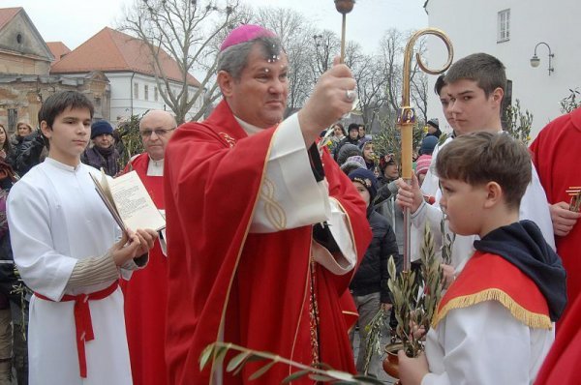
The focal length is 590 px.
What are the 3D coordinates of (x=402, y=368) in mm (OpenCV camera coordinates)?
(385, 605, 2039)

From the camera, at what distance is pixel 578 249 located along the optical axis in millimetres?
2969

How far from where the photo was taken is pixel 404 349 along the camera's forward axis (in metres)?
2.17

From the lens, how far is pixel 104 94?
2244 inches

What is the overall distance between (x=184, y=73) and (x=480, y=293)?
120ft

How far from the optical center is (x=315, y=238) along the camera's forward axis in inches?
96.1

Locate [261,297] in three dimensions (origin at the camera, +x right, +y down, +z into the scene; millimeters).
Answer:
(-105, 386, 2174)

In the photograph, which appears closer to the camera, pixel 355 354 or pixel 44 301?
pixel 44 301

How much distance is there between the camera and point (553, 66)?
2195 centimetres

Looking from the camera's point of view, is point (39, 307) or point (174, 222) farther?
point (39, 307)

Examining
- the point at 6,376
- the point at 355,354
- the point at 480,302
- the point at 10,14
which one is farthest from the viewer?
the point at 10,14

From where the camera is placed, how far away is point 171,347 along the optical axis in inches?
93.4

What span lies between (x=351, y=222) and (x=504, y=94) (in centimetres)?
150

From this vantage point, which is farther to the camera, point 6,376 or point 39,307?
point 6,376

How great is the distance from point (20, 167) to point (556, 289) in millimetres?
7114

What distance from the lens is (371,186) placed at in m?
5.14

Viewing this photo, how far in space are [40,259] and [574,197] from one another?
275 centimetres

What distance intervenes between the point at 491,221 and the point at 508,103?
21.5m

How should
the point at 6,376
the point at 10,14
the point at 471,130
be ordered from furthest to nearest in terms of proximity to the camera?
the point at 10,14 → the point at 6,376 → the point at 471,130

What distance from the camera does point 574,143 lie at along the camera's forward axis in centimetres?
308

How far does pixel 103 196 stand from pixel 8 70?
5956 centimetres

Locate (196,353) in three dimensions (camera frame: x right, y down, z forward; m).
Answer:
(-0.35, 0.59, 2.17)

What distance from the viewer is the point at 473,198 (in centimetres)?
197
